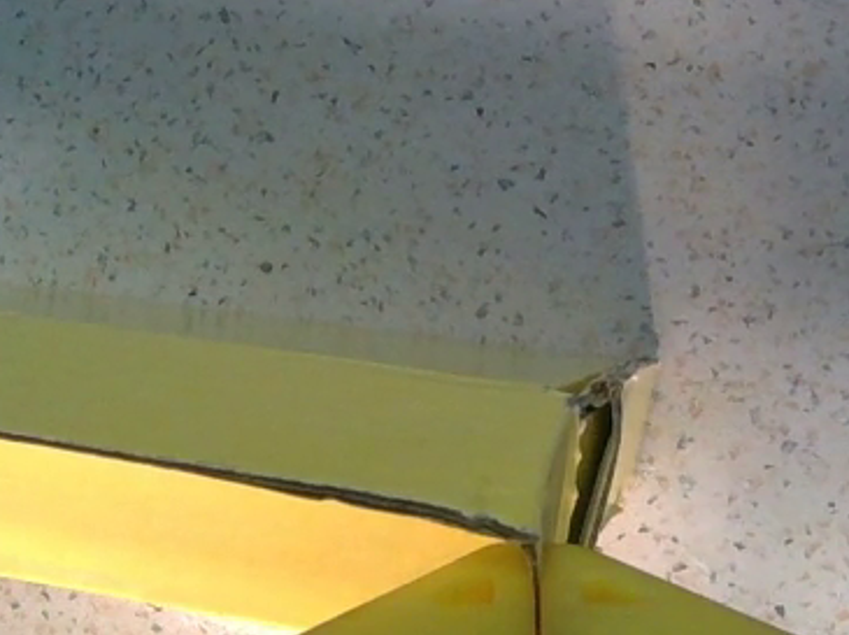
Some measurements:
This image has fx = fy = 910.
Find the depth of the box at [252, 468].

The camera is 9.1 centimetres from the box at [252, 468].

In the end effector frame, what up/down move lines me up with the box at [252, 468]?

1.3 centimetres up.

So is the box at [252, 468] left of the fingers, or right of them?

Left, no doubt.

